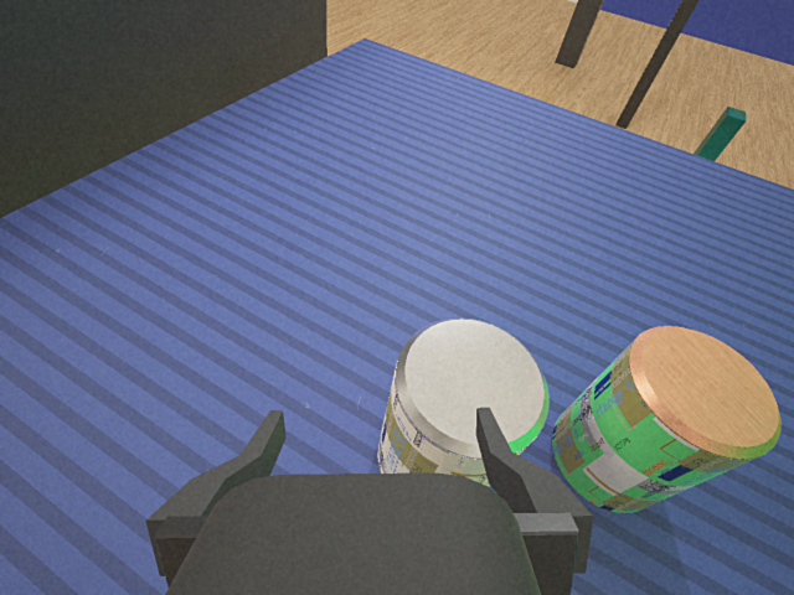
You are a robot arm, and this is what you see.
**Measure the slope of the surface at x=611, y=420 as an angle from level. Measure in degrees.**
90

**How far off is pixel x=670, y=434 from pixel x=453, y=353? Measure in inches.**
4.2

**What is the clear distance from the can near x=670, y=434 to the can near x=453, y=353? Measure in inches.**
1.8

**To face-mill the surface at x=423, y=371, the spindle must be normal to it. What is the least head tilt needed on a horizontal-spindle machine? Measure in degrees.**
90

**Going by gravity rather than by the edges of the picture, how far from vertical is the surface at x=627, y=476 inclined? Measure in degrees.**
0

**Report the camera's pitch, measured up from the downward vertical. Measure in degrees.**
40

